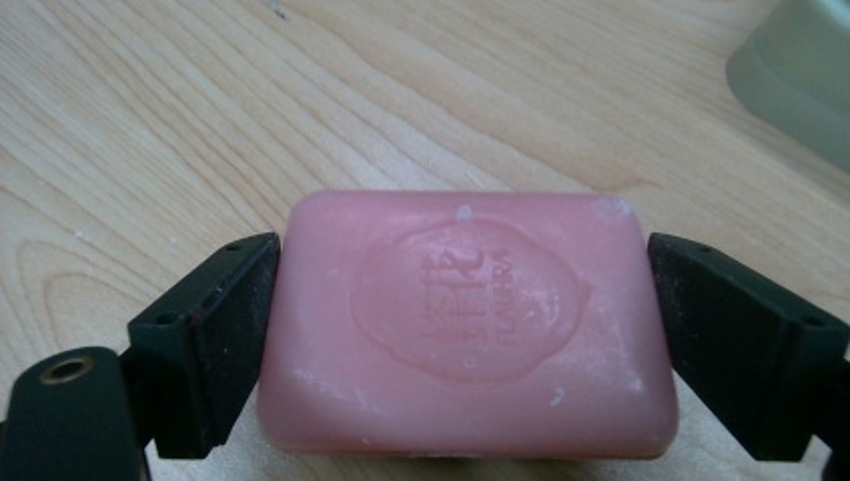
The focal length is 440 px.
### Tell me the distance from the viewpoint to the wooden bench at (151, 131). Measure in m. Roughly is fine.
0.14

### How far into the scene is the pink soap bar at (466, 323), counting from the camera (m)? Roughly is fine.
0.07

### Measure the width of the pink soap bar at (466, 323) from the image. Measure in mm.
45

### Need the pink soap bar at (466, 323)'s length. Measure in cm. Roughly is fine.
7

